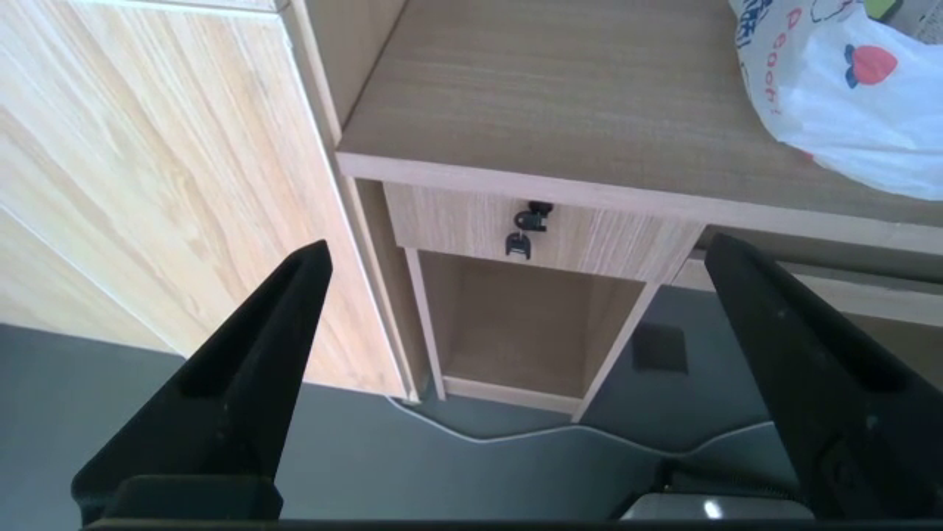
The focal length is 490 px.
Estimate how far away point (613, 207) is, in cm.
36.9
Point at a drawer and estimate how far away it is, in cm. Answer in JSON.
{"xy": [597, 242], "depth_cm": 42.8}
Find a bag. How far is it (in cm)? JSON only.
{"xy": [843, 78], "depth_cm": 29.2}
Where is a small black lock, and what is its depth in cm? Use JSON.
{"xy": [519, 242], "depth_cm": 42.2}
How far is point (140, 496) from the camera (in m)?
0.064
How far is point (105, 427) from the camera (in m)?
0.925
